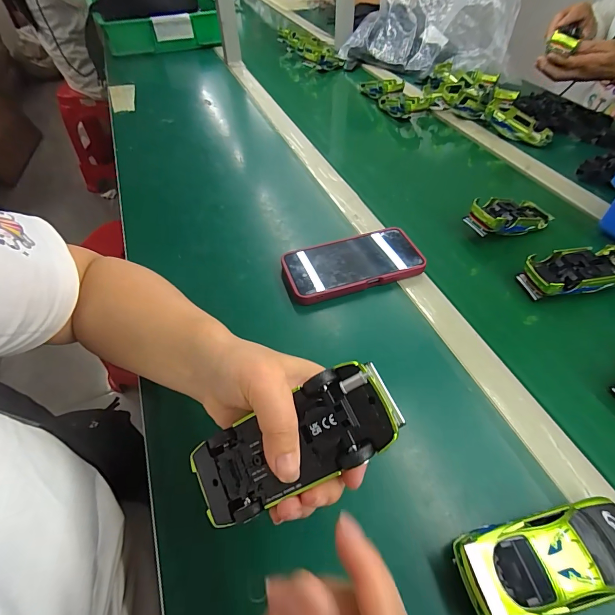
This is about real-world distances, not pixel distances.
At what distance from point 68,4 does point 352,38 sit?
1125 millimetres

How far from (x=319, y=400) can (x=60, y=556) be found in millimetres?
204

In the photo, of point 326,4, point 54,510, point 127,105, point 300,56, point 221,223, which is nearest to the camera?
point 54,510

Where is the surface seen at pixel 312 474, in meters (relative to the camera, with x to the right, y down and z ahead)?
(0.003, 0.093, 0.193)

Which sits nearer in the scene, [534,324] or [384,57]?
[534,324]

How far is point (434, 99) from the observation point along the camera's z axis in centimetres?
71.8

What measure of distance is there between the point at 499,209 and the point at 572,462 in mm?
319

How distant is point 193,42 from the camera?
992 millimetres

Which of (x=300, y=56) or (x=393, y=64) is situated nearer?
(x=393, y=64)

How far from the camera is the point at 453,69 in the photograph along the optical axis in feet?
2.566

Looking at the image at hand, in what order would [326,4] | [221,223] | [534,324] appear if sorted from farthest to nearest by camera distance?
[326,4] → [221,223] → [534,324]

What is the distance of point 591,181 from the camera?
21.75 inches

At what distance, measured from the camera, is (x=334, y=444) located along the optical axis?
0.191 m

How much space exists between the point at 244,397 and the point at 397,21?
41.94 inches

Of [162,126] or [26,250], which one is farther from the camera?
[162,126]

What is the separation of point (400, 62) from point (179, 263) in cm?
82.0

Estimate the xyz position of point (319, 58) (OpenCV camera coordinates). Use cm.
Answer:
(3.2, -66.0, 90.9)

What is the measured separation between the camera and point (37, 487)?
0.760ft

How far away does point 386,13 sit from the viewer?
34.57 inches

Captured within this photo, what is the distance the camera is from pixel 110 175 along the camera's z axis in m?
1.804

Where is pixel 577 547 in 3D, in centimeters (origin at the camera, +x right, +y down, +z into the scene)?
(17.0, 15.1, 21.4)

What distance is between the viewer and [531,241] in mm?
479

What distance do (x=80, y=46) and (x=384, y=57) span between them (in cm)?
125.8
